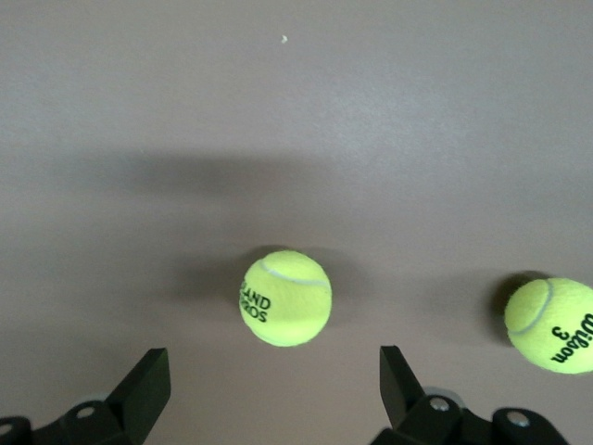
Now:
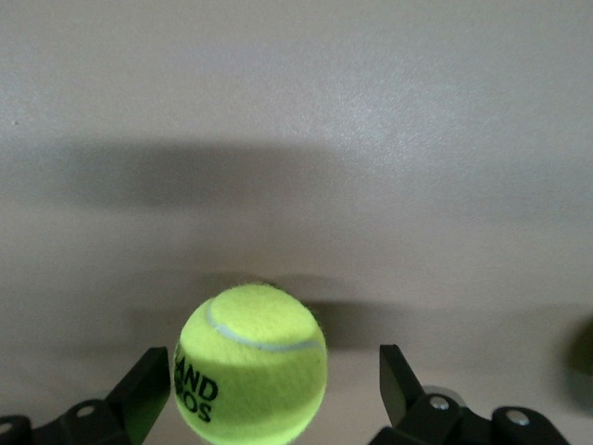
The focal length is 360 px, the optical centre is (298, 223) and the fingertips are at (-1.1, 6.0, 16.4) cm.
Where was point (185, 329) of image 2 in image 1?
[248, 273]
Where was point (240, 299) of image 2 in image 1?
[281, 257]
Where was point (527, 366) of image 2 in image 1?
[464, 310]
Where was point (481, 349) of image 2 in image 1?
[432, 299]
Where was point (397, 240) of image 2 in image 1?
[377, 226]
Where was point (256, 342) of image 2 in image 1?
[291, 278]
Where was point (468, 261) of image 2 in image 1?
[423, 240]
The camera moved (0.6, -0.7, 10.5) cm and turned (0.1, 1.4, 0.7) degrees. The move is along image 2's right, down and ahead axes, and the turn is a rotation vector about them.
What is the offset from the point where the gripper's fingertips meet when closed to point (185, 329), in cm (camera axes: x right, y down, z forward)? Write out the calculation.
Same point in image 1: (248, 273)
Lens distortion: small
Corrected for the turn = (248, 273) rotated by (-0.1, -1.4, -0.7) degrees = (240, 274)
Shift in x = 240 − 185 = 55 px
Pixels from centre = 240 − 298 = -58 px
Depth = (focal length × move right − pixels from centre × move ahead) ÷ shift = (360 × 0.6 − (-58) × 10.5) ÷ 55 = (216 − (-609)) ÷ 55 = 825 ÷ 55 = 15.0 cm
Right of the camera = (x − centre x) × depth ÷ focal length = (185 − 298) × 15.0 ÷ 360 = -4.7 cm
Down from the camera = (y − centre y) × depth ÷ focal length = (329 − 223) × 15.0 ÷ 360 = 4.4 cm
Offset = (right, down, depth) − fingertips = (-4.7, 4.4, 15.0) − (-1.1, 6.0, 16.4) = (-3.6, -1.6, -1.4) cm
If I closed now, would that point be between the fingertips? maybe
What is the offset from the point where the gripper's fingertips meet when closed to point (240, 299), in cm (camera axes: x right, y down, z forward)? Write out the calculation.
Same point in image 1: (281, 257)
Lens distortion: small
Corrected for the turn = (281, 257) rotated by (-0.1, -1.4, -0.7) degrees = (273, 258)
Shift in y = 258 − 299 = -41 px
Pixels from centre = 258 − 223 = 35 px
Depth = (focal length × move down − pixels from centre × move ahead) ÷ shift = (360 × (-0.7) − 35 × 10.5) ÷ (-41) = (-252 − 367.5) ÷ (-41) = -619.5 ÷ (-41) = 15.1 cm
Right of the camera = (x − centre x) × depth ÷ focal length = (240 − 298) × 15.1 ÷ 360 = -2.4 cm
Down from the camera = (y − centre y) × depth ÷ focal length = (299 − 223) × 15.1 ÷ 360 = 3.2 cm
Offset = (right, down, depth) − fingertips = (-2.4, 3.2, 15.1) − (-1.1, 6.0, 16.4) = (-1.3, -2.8, -1.3) cm
If I closed now, would that point be between the fingertips? no
